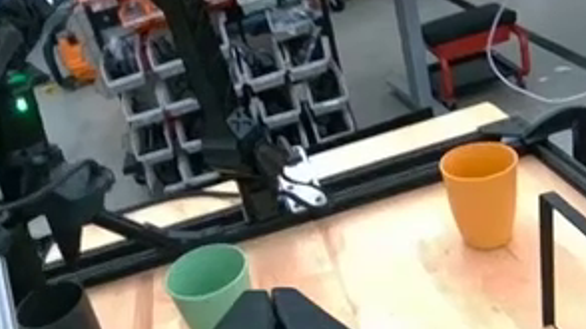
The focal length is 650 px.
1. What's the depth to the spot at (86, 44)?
256.4 cm
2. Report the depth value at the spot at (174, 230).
90.6 cm
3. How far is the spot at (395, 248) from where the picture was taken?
80.2 cm
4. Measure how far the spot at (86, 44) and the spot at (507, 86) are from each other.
182.2 cm
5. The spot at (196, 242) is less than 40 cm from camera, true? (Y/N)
N
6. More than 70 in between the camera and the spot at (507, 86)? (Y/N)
Y
